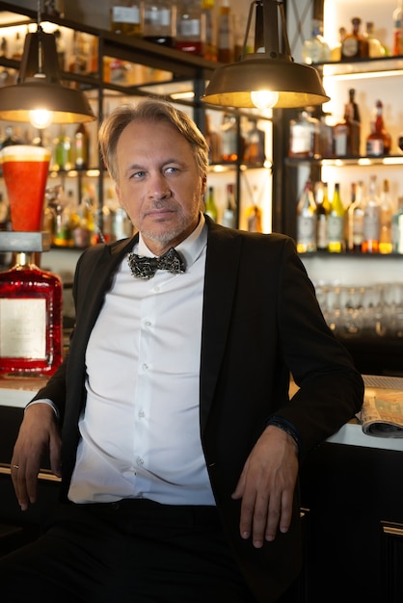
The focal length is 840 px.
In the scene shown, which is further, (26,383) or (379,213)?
(379,213)

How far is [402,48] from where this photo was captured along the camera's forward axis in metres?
4.34

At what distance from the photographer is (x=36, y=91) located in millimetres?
2199

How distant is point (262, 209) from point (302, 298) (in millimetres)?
3401

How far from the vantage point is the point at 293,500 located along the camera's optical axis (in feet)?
5.29

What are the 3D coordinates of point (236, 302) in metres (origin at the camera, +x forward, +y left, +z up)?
(1.71, -0.07, 0.00)

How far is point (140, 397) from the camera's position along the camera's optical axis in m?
1.71

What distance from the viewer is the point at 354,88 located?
467 centimetres

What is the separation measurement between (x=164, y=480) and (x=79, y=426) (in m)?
0.27

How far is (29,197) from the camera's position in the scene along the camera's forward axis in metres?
2.30

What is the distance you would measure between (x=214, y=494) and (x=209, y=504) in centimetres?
7

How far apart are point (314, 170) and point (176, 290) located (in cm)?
310

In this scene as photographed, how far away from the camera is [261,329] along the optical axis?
1.70 metres

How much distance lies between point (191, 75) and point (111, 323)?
3242 mm

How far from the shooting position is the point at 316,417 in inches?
60.8

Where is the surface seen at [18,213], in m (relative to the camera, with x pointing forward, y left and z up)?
(2.31, 0.50, 0.24)

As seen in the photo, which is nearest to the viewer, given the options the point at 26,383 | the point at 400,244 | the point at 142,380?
the point at 142,380

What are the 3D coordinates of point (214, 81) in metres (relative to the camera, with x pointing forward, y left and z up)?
(2.01, -0.03, 0.52)

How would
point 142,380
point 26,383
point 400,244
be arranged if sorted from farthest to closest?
point 400,244 → point 26,383 → point 142,380

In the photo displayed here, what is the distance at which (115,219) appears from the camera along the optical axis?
496 cm

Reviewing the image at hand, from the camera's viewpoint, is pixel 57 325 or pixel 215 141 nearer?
pixel 57 325

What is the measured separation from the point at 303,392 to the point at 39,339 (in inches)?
34.7

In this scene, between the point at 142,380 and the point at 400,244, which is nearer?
the point at 142,380
